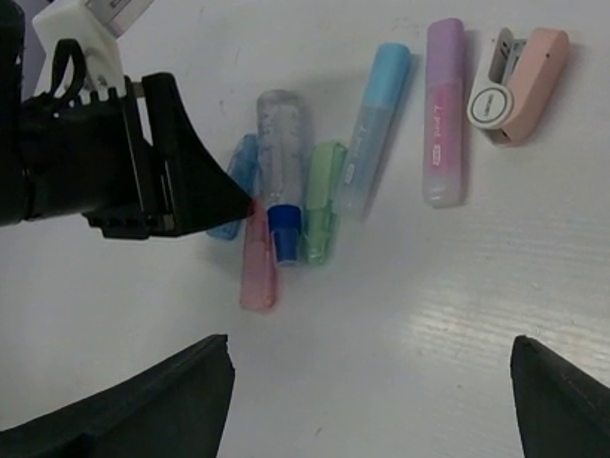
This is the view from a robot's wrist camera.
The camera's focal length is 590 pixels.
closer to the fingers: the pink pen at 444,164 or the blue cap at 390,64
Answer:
the pink pen
